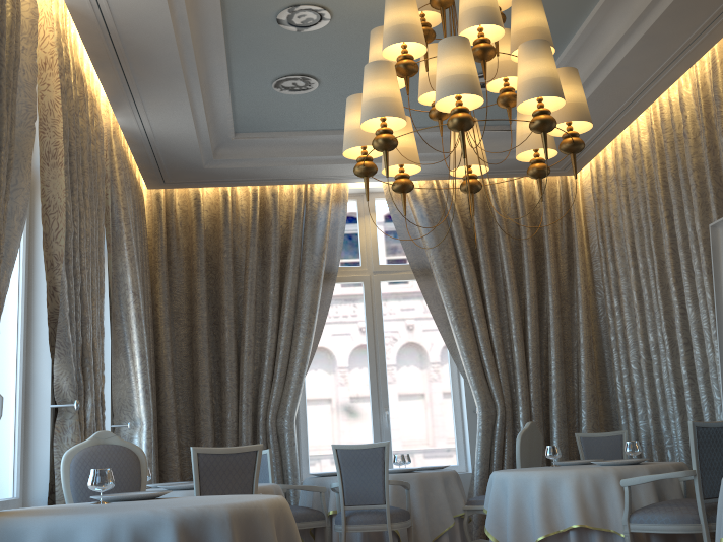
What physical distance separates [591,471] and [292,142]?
468 centimetres

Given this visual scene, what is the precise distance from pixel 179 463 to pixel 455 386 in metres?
3.20

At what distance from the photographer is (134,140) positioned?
851cm

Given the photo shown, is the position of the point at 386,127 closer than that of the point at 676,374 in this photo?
Yes

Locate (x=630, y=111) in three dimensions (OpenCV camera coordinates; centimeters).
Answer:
(255, -152, 863)

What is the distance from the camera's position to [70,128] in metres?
6.24

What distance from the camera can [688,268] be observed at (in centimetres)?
821

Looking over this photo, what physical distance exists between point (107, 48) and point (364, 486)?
157 inches

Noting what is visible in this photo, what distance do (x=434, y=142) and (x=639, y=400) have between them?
3391 mm

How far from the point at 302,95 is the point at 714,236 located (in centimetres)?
379

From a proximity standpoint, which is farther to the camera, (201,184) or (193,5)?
(201,184)

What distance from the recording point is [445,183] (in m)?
10.5

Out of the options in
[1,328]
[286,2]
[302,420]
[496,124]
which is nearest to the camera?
[1,328]

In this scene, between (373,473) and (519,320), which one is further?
(519,320)

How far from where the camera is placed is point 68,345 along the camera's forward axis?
5.97 metres

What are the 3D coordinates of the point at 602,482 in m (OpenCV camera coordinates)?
(1.68, 1.48, 6.44)

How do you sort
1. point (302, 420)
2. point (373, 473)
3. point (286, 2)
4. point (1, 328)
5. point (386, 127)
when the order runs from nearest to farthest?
point (386, 127)
point (1, 328)
point (286, 2)
point (373, 473)
point (302, 420)

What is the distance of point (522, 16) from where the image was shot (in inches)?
206

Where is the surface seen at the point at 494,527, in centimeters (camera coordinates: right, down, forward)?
(100, 193, 692)

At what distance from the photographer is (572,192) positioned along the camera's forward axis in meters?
10.6

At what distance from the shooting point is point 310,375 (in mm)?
16660

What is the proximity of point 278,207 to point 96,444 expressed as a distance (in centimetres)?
521

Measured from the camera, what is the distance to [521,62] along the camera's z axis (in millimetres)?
4857
